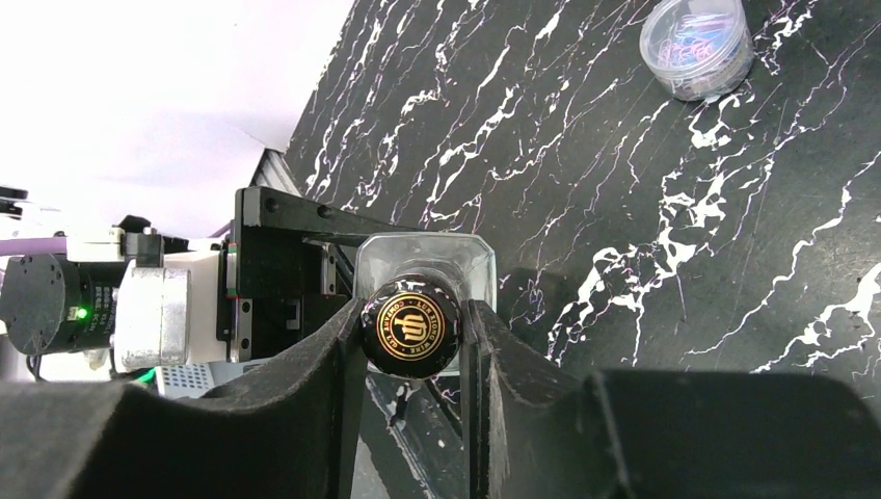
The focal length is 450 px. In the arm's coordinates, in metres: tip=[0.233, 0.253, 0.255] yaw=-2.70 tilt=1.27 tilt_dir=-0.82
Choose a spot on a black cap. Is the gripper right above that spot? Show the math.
Black cap: at (410, 327)
Going straight down, the gripper lands at: (661, 341)
Error right in the picture ≈ 0.015 m, ignoring height (the point only appears left of the landing spot because of the viewpoint)
Error up in the picture ≈ -0.009 m, ignoring height (the point only appears above the landing spot because of the viewpoint)
Picture right, in the arm's axes = (cos(yaw), sin(yaw)) = (cos(-2.70), sin(-2.70)) = (-0.904, -0.427)
Picture up, in the arm's axes = (-sin(yaw), cos(yaw)) = (0.427, -0.904)
Move = error right × picture right + error up × picture up = 0.015 × (-0.904, -0.427) + (-0.009) × (0.427, -0.904) = (-0.017, 0.002) m
Target = tip + move = (0.233, 0.253) + (-0.017, 0.002) = (0.216, 0.255) m
Length of the move = √((-0.017)² + 0.002²) = 0.017 m
Lined up (within 0.02 m)? 0.017 < 0.02, so yes
